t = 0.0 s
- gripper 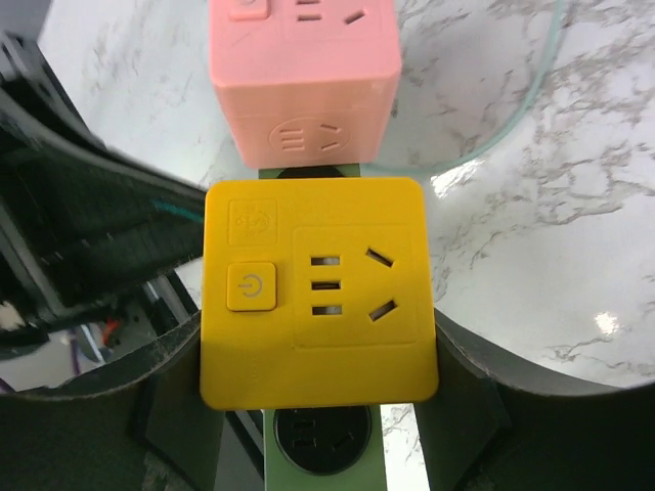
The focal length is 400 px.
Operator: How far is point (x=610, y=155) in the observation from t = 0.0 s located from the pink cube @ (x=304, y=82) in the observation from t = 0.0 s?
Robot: About 14.9 cm, straight-line.
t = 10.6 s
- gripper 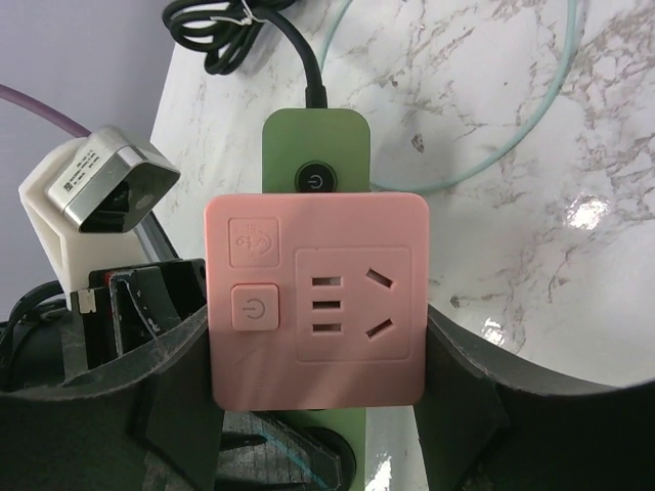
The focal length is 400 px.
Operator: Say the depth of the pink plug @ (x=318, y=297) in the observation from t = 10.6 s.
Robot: It's about 10.8 cm away.
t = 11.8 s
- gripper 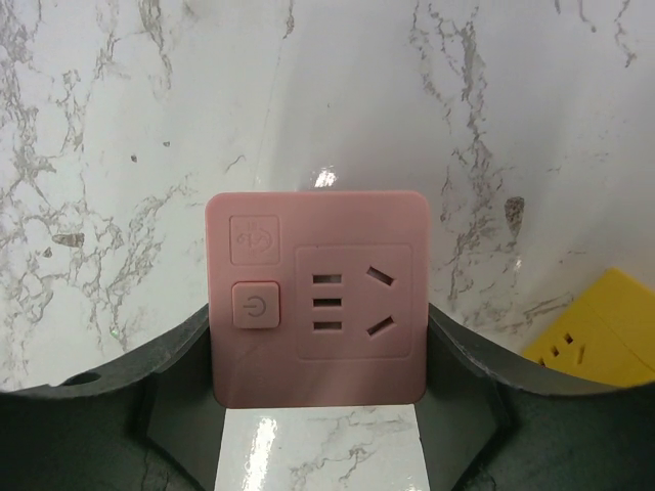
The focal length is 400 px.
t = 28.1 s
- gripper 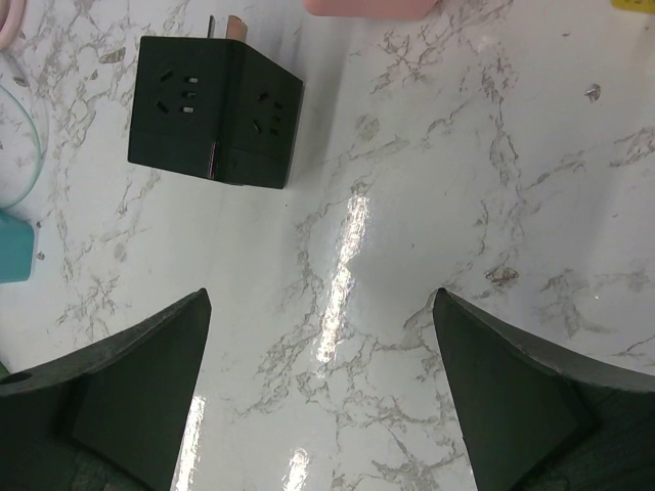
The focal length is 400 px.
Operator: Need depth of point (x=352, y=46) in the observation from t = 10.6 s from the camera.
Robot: Estimated at 24.4 cm.
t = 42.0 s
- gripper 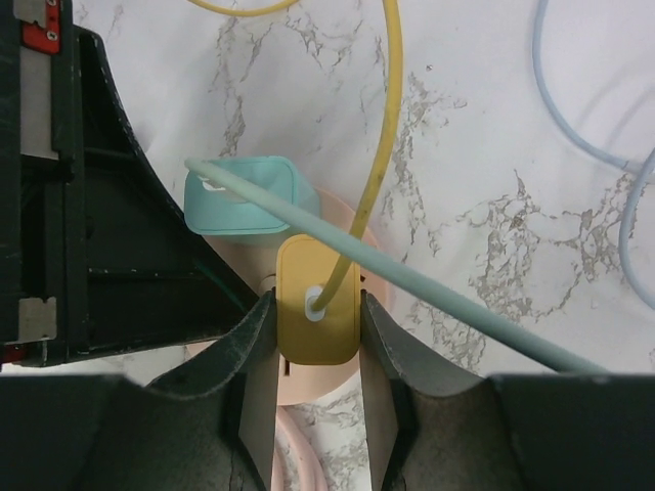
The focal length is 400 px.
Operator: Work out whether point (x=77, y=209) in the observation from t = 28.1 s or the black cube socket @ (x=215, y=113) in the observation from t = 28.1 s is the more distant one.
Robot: Point (x=77, y=209) in the observation from t = 28.1 s.
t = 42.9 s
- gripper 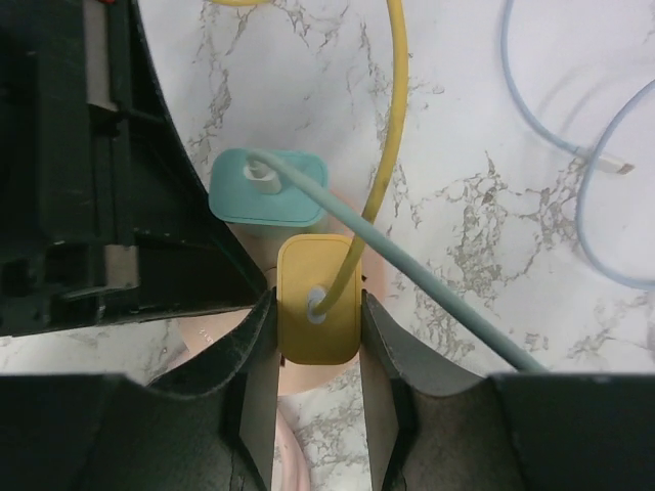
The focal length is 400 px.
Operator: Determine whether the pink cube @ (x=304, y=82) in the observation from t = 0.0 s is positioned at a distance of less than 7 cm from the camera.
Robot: no
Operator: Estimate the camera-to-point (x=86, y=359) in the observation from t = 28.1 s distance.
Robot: Roughly 8.6 cm.
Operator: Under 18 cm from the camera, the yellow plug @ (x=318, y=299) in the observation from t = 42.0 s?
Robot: yes
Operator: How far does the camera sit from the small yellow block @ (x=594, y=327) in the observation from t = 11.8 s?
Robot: That's 14.1 cm.
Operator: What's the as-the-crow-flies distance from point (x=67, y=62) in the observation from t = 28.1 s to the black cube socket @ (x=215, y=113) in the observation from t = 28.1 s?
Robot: About 20.7 cm, straight-line.
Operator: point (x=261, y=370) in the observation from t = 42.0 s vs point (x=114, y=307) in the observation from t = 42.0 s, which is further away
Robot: Looks like point (x=114, y=307) in the observation from t = 42.0 s.
